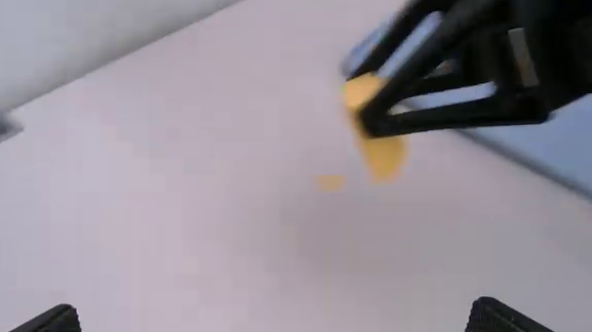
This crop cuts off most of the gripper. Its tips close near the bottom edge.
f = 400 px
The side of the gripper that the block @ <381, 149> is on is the right.
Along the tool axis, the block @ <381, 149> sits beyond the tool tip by 11.7 cm.
